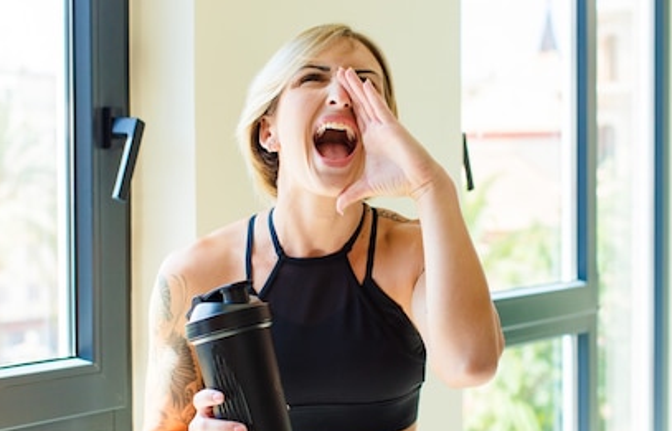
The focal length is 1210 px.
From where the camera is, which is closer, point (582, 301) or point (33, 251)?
point (33, 251)

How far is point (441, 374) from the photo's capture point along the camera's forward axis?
1.58m

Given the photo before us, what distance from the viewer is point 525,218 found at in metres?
3.31

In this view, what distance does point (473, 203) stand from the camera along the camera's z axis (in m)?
3.08

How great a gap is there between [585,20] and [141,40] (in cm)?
172

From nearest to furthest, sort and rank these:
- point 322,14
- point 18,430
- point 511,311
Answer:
1. point 18,430
2. point 322,14
3. point 511,311

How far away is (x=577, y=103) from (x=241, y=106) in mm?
1620

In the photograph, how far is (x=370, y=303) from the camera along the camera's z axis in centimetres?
160

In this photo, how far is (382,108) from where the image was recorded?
5.00 feet

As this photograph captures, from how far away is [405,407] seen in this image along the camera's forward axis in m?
1.63

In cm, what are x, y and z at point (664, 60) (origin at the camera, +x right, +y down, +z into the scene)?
(106, -50, 389)

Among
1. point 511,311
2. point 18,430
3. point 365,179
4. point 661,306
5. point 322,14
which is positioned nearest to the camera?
point 365,179

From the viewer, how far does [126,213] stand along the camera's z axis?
2.07 meters

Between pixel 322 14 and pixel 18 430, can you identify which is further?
pixel 322 14

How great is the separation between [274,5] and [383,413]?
86 centimetres

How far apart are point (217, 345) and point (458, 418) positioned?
55.7 inches

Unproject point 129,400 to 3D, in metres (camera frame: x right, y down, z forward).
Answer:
(-0.35, 0.31, 2.05)

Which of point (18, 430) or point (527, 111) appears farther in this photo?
point (527, 111)

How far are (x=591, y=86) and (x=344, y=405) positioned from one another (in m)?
2.12

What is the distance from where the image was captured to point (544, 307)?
3.20 meters

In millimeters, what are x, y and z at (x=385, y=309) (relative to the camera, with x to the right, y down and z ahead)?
(66, 125, 1601)

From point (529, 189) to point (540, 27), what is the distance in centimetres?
45

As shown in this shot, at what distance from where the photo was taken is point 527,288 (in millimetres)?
3231
